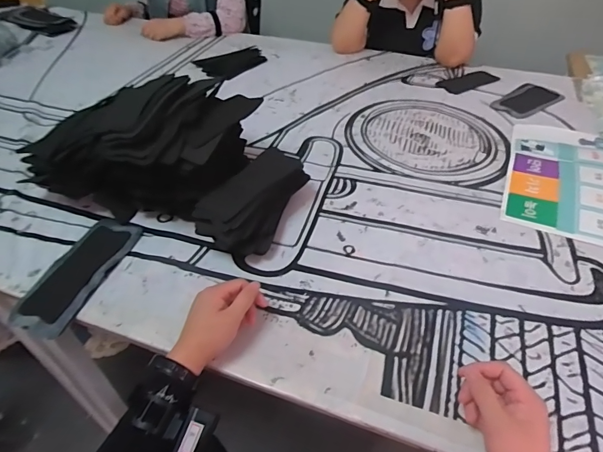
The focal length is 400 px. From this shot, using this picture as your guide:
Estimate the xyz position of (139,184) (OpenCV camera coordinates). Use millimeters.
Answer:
(-309, -79, 751)

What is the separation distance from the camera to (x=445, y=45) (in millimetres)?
1270

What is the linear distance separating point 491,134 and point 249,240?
26.99 inches

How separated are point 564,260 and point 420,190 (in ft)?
0.91

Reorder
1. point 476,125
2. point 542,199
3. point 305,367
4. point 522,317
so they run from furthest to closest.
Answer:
point 476,125
point 542,199
point 522,317
point 305,367

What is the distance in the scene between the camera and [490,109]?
1070 mm

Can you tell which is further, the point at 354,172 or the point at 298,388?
the point at 354,172

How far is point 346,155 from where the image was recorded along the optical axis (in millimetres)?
910

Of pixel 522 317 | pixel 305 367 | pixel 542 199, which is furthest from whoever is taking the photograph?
pixel 542 199

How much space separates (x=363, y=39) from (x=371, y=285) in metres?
1.02

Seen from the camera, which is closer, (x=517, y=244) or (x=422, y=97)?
(x=517, y=244)

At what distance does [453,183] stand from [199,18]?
47.19 inches

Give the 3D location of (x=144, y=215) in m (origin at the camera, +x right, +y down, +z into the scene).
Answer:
(-0.312, -0.020, 0.778)

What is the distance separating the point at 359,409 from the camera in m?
0.50

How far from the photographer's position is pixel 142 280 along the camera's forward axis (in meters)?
0.66

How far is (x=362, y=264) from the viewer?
0.68 m

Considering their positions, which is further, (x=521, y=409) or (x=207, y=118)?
(x=207, y=118)

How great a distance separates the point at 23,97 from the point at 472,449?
1.48 meters

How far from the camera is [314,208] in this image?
2.556 ft

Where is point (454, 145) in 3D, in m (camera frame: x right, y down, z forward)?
(0.362, -0.190, 0.943)

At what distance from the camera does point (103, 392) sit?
1.56 metres

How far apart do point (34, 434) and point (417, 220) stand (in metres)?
1.48

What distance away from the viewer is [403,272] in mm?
659
